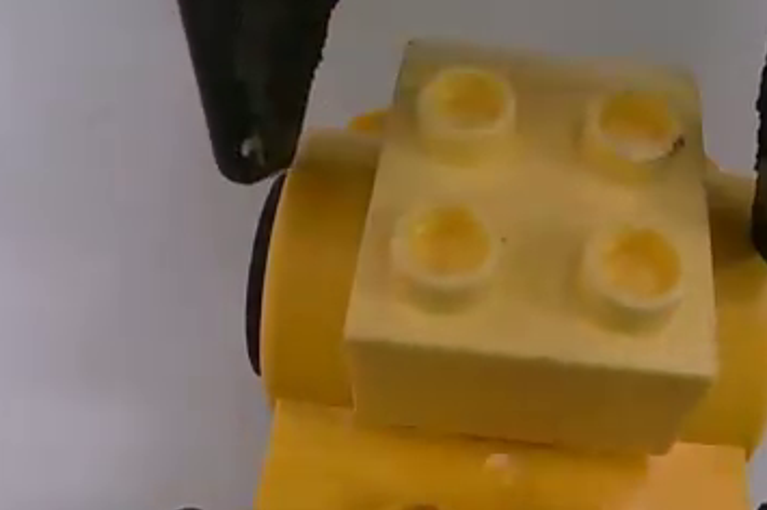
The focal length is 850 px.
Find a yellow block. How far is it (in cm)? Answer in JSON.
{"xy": [534, 290], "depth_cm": 7.6}
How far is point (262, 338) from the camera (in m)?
0.09
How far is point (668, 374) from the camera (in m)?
0.07
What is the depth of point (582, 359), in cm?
7.3
